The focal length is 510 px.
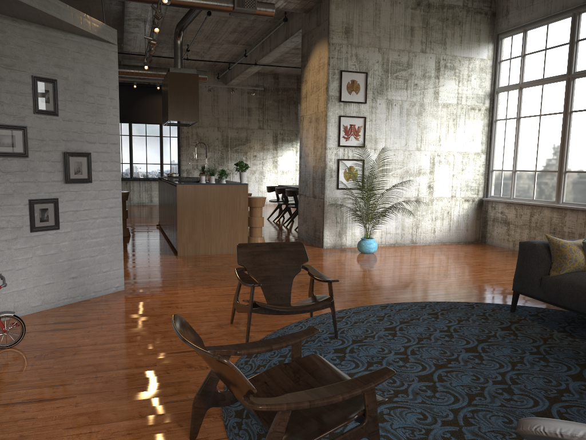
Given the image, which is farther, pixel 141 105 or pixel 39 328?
pixel 141 105

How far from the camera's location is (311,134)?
33.9ft

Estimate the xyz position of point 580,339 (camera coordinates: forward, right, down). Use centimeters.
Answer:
(481, 272, 98)

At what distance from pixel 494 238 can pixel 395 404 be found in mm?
8157

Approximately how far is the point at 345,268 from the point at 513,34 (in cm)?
613

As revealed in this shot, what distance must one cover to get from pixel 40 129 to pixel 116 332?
2267mm

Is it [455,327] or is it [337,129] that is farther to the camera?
[337,129]

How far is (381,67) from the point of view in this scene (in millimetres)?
9783

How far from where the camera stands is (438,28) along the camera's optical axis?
10053mm

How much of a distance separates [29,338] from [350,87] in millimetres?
7159

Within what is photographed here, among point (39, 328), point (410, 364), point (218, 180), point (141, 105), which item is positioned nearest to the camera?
point (410, 364)

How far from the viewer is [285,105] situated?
20.7m

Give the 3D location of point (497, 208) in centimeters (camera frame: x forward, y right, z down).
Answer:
(1056, 426, -58)

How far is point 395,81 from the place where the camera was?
9.91 metres

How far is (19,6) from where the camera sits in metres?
4.54

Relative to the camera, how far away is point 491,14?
10.4m

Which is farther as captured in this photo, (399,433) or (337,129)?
(337,129)

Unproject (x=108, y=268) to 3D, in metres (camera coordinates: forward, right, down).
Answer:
(6.14, -2.23, 0.39)

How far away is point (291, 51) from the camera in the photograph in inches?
651

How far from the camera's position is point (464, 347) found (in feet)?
14.9

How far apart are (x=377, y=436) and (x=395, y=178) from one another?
8167 millimetres

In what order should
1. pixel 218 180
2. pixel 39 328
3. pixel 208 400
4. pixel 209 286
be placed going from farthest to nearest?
pixel 218 180
pixel 209 286
pixel 39 328
pixel 208 400

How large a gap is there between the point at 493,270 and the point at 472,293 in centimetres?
175
